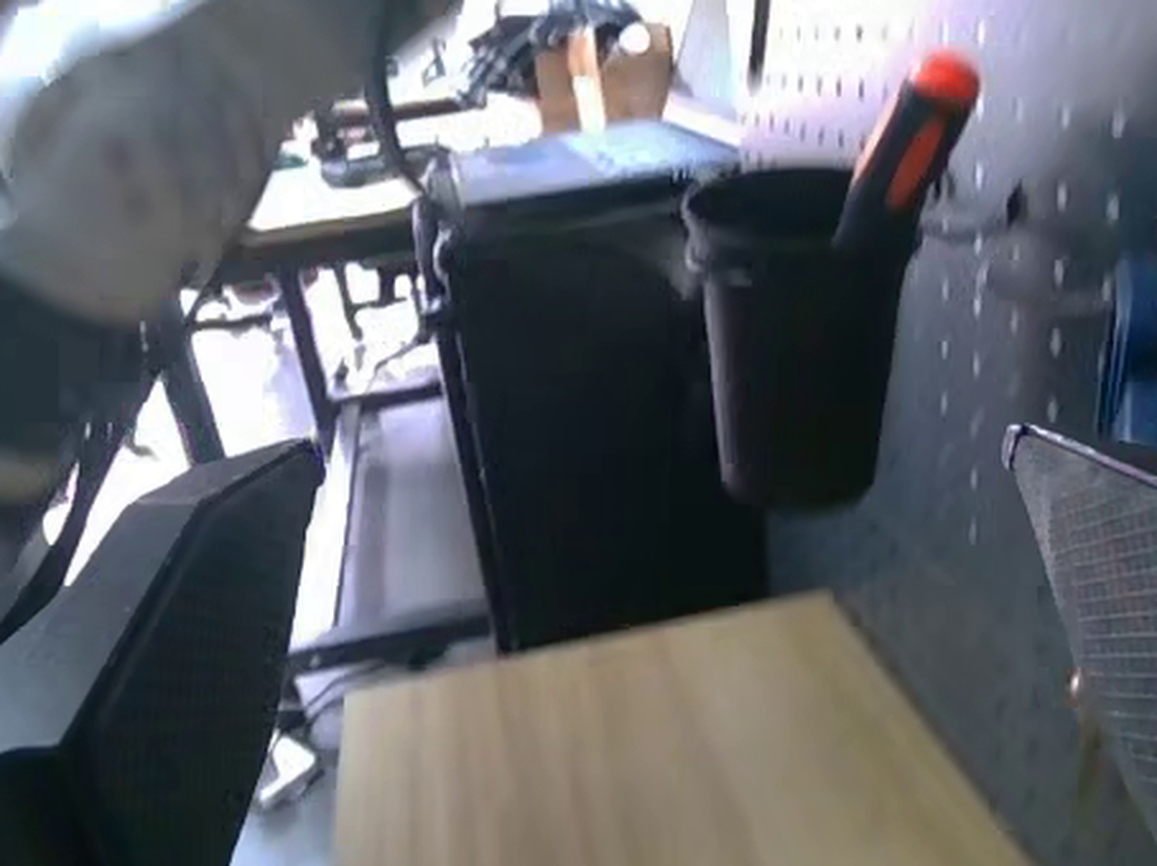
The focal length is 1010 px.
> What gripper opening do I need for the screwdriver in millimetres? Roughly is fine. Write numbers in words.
twenty-five millimetres
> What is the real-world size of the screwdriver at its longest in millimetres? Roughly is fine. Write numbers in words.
sixty-six millimetres
